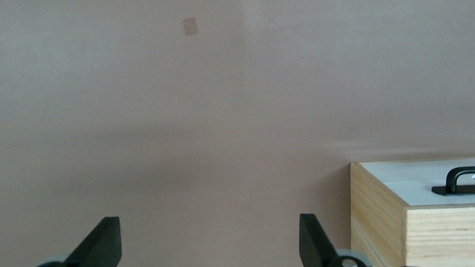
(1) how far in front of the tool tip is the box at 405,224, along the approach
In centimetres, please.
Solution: 20.7
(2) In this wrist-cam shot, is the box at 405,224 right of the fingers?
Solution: yep
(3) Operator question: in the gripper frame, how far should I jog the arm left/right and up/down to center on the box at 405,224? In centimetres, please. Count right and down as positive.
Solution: (22.9, 10.5)
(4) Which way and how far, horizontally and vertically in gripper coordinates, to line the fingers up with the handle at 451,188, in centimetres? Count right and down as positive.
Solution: (31.1, 7.2)
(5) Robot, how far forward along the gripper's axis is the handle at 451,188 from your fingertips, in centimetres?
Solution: 24.3
